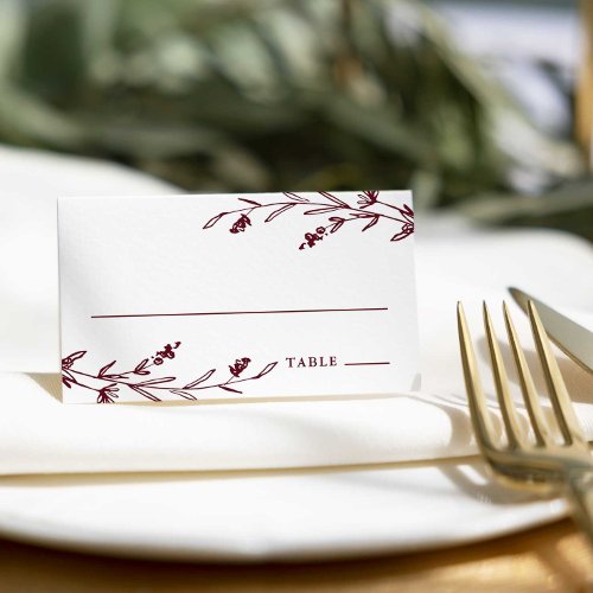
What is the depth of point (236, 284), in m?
0.476
